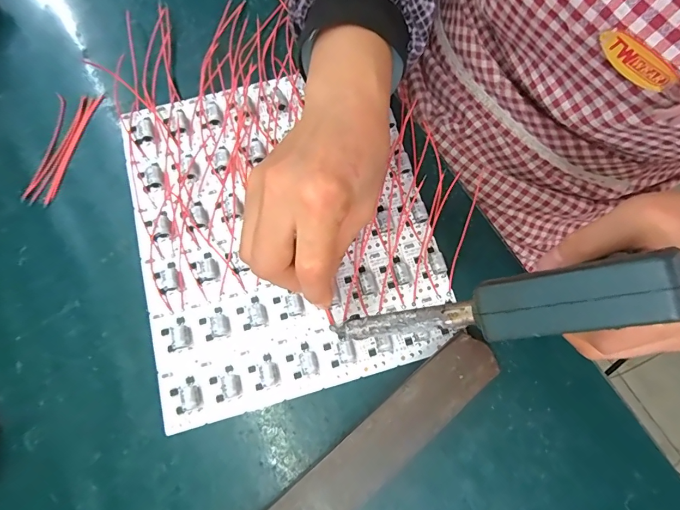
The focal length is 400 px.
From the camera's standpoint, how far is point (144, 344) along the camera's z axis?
0.918ft

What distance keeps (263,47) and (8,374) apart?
0.296 metres

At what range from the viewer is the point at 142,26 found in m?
0.350

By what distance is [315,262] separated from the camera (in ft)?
0.715

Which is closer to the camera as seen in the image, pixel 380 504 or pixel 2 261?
pixel 380 504

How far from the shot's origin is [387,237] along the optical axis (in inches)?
11.19

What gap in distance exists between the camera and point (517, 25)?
23.5 cm

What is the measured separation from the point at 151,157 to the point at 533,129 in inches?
12.02

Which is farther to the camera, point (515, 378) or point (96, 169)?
point (96, 169)

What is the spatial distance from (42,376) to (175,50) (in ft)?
0.860

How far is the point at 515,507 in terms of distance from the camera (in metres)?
0.234

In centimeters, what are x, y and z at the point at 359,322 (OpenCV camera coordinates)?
(1.3, 4.0, 23.3)

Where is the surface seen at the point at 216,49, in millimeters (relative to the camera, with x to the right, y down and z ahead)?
(-98, -166, 331)

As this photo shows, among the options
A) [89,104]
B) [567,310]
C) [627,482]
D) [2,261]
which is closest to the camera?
[567,310]

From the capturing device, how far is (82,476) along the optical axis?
26.0 cm

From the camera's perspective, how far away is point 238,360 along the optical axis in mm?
270

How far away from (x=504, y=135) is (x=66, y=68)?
0.372 metres

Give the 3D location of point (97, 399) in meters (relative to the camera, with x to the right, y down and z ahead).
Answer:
(-0.156, 0.094, 0.275)

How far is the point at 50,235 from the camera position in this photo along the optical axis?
310 mm

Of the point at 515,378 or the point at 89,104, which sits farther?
the point at 89,104

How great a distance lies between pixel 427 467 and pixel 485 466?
1.41 inches

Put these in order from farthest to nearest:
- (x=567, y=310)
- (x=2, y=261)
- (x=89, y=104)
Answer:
(x=89, y=104) → (x=2, y=261) → (x=567, y=310)

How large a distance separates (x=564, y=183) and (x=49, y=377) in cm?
42.3
